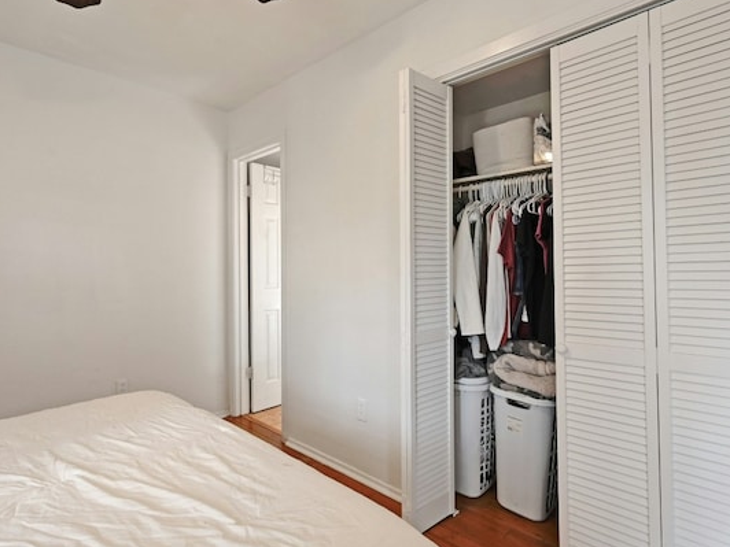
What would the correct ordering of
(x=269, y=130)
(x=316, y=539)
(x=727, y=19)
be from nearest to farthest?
1. (x=316, y=539)
2. (x=727, y=19)
3. (x=269, y=130)

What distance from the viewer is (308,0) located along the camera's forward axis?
6.64 ft

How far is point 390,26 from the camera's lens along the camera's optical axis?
2234 mm

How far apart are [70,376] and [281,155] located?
198 centimetres

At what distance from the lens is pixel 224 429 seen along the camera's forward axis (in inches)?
57.6

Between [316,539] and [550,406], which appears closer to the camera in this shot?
[316,539]

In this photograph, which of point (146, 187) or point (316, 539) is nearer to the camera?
point (316, 539)

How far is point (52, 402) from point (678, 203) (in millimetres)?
3285

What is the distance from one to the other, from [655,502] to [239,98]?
3.33 meters

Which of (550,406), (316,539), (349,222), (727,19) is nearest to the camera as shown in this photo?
(316,539)

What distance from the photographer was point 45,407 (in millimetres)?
2436

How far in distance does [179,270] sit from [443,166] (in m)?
2.12

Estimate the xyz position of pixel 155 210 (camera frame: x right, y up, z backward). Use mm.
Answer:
(-1523, 459, -2932)

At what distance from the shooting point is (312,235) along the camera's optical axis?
8.88ft

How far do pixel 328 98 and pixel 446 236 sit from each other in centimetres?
123

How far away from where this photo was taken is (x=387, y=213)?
226cm

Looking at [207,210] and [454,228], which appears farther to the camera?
[207,210]

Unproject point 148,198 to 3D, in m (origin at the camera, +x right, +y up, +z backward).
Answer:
(-1.55, 0.54, -2.89)

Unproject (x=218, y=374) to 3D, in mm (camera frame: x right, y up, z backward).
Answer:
(-1189, -820, -3315)

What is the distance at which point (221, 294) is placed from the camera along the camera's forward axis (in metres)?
3.32

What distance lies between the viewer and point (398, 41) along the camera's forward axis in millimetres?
2200

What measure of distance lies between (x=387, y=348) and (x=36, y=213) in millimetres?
2244

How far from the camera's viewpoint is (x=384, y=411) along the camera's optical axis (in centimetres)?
231
